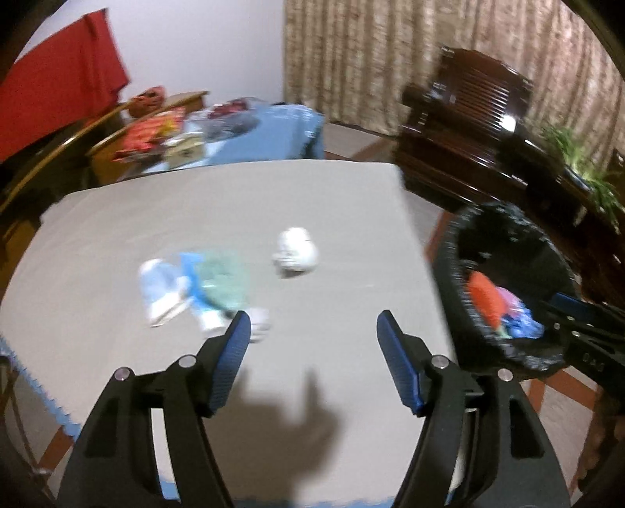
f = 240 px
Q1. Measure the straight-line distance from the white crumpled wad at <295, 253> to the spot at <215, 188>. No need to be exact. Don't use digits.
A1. Twenty-eight centimetres.

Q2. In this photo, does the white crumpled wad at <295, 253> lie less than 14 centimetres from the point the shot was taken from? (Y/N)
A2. N.

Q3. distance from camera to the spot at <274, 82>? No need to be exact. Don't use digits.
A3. One hundred ninety-six centimetres.

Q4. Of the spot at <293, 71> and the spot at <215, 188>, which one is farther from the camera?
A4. The spot at <293, 71>.

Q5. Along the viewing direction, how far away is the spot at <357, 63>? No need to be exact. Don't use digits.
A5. One hundred fifty-seven centimetres.

